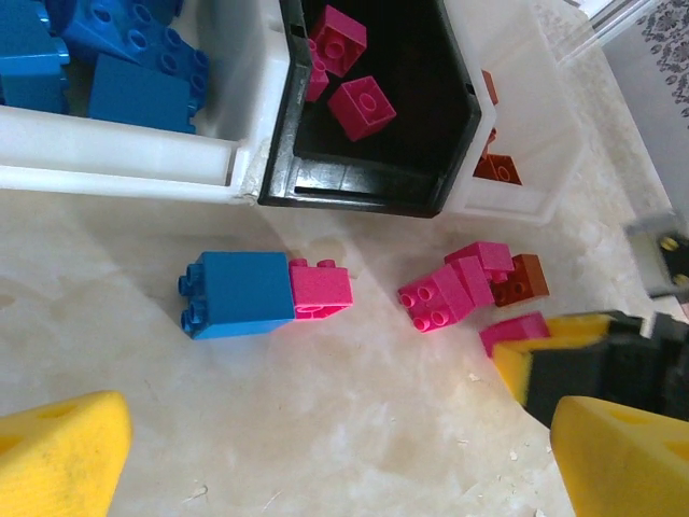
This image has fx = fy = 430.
Q1. How far does the point at column 488, row 63 lie from the point of view of this shot? A rough figure will do.
A1. 373mm

Q2. distance from the point at column 109, row 238 to the black tray @ column 366, row 197? A rough figure will do.
A2. 128mm

Q3. What's the depth to the point at column 501, row 369? A rough figure will do.
A3. 265mm

Q4. Report the depth value at the blue lego @ column 239, row 292. A rough figure will do.
A4. 177mm

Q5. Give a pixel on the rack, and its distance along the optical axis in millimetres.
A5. Not in the image

